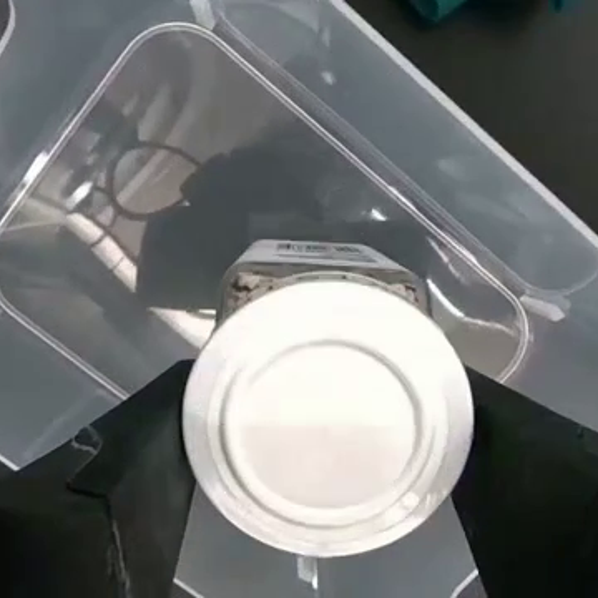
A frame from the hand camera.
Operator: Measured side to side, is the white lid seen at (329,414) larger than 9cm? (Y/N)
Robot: N.
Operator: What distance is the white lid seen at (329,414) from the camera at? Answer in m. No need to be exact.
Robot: 0.08m from the camera.
